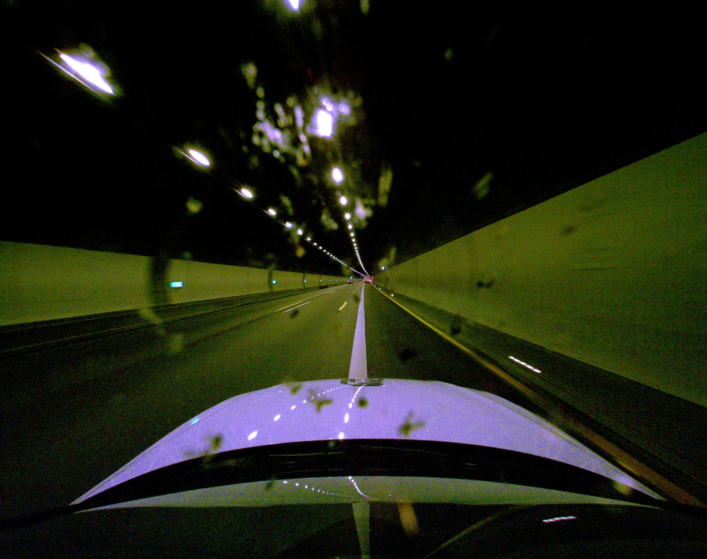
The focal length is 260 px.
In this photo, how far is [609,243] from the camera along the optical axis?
4.20 meters

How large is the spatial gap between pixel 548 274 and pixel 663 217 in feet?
7.54

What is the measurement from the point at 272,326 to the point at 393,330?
3.91 m

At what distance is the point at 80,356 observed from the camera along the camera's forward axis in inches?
211

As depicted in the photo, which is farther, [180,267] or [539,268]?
[180,267]

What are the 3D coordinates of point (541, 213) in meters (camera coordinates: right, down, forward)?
(3.88, -1.36, 5.60)

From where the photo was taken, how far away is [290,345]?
6.22 m

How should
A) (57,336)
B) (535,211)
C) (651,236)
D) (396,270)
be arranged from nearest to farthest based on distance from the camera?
(651,236) → (535,211) → (57,336) → (396,270)

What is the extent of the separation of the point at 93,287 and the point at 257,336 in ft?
37.4

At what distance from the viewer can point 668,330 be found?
3.33m

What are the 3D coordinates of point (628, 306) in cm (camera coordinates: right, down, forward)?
(394, 41, 386)

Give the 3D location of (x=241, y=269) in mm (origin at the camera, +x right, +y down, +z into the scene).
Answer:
(-12228, -902, 27647)

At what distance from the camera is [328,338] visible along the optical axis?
6903 millimetres

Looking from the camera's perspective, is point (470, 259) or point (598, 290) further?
point (470, 259)

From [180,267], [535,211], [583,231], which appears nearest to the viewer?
[583,231]

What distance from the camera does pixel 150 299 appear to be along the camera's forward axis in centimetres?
1586

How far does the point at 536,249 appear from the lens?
5.93 m

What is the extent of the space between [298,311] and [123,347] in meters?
7.48

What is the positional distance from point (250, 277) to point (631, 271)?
3091 cm

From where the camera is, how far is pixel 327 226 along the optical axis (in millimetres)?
33046

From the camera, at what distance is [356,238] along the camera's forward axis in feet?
124

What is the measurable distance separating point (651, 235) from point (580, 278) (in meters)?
1.32

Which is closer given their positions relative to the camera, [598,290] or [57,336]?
[598,290]
